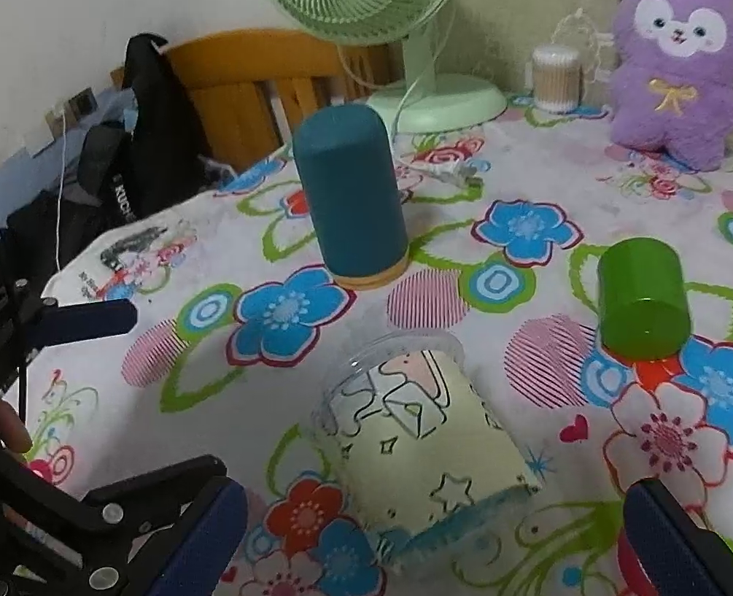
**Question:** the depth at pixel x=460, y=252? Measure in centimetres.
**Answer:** 30.3cm

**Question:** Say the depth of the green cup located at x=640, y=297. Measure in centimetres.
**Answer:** 18.3cm

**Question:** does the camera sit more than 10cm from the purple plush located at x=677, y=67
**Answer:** yes

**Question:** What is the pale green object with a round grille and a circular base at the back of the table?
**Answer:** It is an electric fan.

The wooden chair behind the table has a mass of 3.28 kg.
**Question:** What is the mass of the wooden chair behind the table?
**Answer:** The wooden chair has a mass of 3.28 kg.

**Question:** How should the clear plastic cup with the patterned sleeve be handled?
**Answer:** It should be grasped gently around its sides, as thin plastic may deform under excessive pressure.

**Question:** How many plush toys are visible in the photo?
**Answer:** One plush toy.

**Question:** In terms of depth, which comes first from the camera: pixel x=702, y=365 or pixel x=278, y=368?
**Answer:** pixel x=702, y=365

